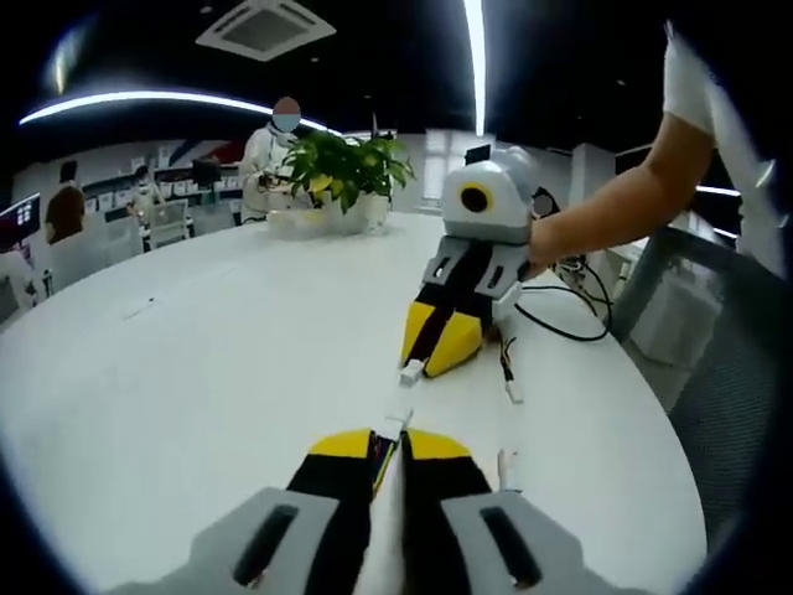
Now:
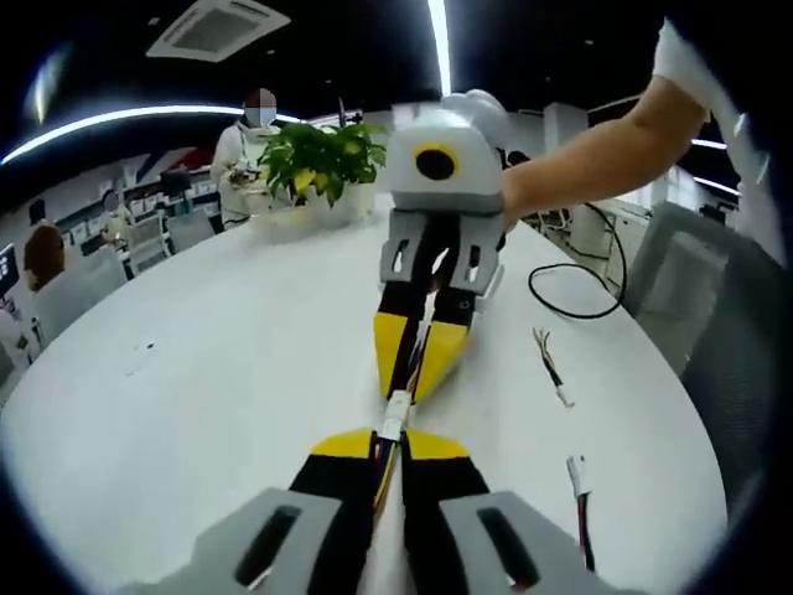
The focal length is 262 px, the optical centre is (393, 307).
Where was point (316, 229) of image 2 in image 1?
[328, 232]
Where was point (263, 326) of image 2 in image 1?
[254, 299]
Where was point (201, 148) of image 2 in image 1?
[234, 143]
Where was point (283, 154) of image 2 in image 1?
[307, 158]
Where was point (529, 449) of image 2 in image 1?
[466, 436]
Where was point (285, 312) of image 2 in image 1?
[276, 292]
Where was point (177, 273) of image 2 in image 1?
[194, 251]
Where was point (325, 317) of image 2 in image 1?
[309, 299]
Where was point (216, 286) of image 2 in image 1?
[223, 266]
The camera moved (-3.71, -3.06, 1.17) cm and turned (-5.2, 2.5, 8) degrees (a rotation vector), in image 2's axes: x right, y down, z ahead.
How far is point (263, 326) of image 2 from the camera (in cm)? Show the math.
Match in image 1: (254, 299)
Lens distortion: too large to triangulate
Estimated depth ≈ 25.5 cm
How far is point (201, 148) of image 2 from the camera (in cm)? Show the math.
Match in image 1: (234, 143)
Lens distortion: too large to triangulate
Estimated depth ≈ 379.7 cm
